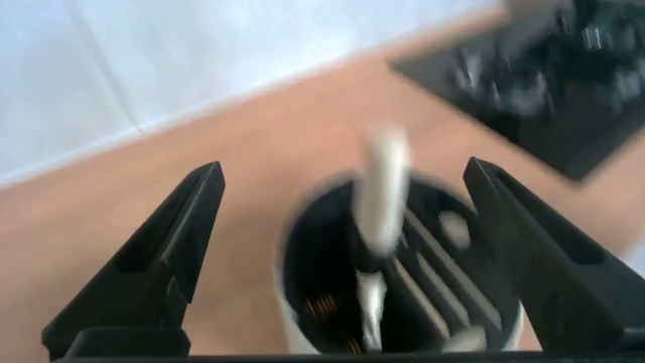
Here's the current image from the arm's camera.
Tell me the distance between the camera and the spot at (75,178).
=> 49.3 centimeters
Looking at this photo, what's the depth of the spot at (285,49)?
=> 63.7 centimeters
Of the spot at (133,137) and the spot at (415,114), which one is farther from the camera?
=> The spot at (415,114)
